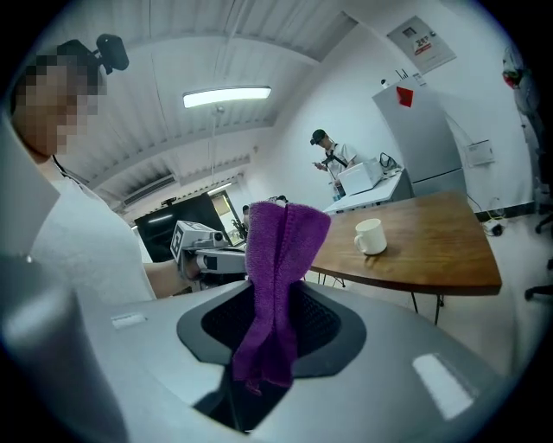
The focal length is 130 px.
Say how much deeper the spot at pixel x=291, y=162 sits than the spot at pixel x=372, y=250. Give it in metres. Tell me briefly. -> 2.45 m behind.
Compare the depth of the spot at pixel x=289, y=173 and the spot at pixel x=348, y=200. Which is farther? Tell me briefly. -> The spot at pixel x=289, y=173 is the more distant one.
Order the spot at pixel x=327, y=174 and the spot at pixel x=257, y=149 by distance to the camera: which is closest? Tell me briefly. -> Looks like the spot at pixel x=327, y=174.
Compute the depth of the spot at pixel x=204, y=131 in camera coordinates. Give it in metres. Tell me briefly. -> It's roughly 2.08 m from the lens.
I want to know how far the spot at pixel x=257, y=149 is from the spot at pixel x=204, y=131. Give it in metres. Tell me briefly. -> approx 1.82 m
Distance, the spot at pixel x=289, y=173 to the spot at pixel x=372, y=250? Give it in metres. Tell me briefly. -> 2.90 m
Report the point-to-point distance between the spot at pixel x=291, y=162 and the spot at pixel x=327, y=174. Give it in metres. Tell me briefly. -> Straight line: 0.94 m.
